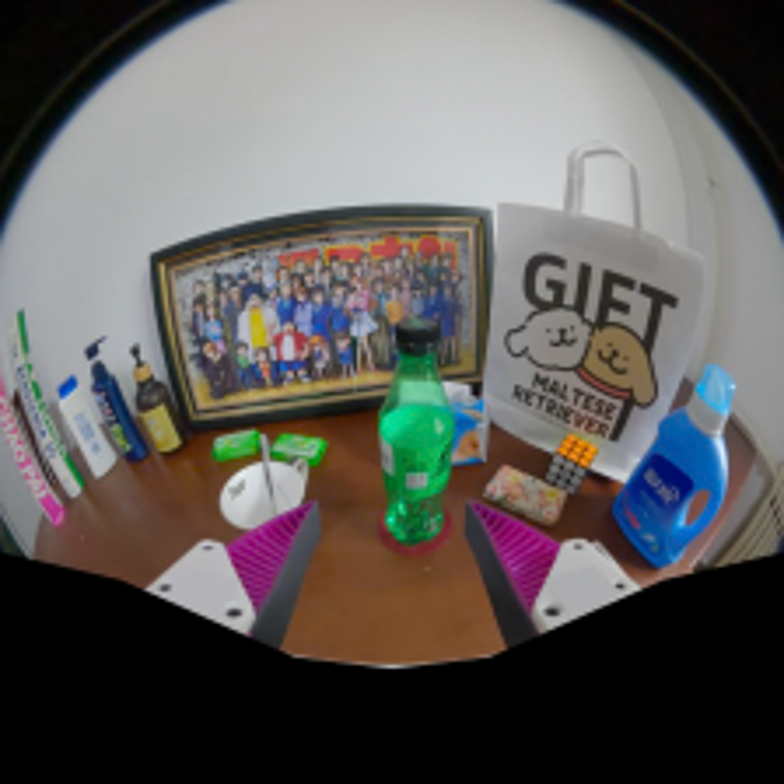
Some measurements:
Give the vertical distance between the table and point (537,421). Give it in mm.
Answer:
It's 45 millimeters up.
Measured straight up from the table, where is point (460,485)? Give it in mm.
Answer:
It's 0 millimeters up.
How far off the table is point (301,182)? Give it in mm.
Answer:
Its height is 420 millimeters.
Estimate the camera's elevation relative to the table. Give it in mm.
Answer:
It's 320 millimeters up.
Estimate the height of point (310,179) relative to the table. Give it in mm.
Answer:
It's 423 millimeters up.
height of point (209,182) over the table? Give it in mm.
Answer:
It's 466 millimeters up.
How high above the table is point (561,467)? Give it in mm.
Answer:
Its height is 38 millimeters.
